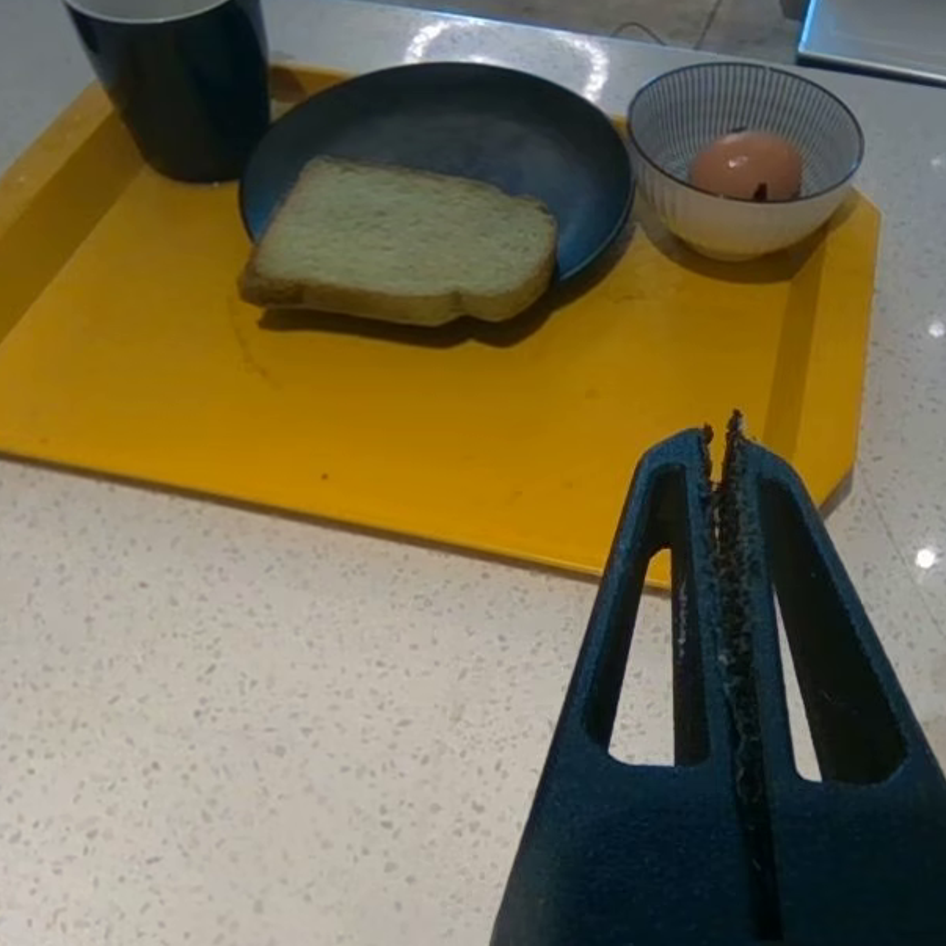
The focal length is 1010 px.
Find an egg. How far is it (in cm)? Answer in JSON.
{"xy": [745, 165], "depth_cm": 49.9}
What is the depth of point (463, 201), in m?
0.50
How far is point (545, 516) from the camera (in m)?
0.42
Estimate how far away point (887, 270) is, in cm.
52.1
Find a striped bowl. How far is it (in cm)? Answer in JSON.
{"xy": [717, 98], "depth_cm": 51.7}
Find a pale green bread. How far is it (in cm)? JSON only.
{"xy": [411, 247], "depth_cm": 46.9}
